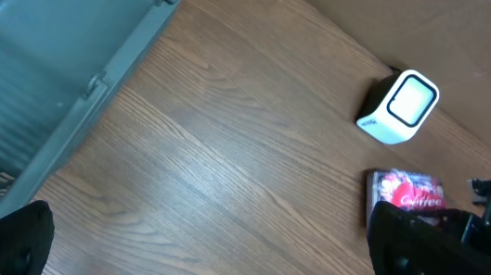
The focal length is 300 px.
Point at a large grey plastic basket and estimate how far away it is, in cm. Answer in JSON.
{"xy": [57, 9], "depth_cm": 49.6}
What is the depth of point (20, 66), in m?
0.47
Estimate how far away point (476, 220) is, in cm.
43.5
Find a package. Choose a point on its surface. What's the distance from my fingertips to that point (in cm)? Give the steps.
Where the fingertips would meet: pixel (202, 218), depth ≈ 9.5 cm
Package: pixel (411, 190), depth ≈ 54.3 cm
Forward = object depth - fingertip depth = 54.3 - 9.5 = 44.8 cm
Right of the fingertips ≈ 37.5 cm
Down from the fingertips ≈ 10.8 cm
Total distance = sqrt(forward^2 + right^2 + down^2) = sqrt(44.8^2 + 37.5^2 + 10.8^2) = 59.4 cm
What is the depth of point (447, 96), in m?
0.63
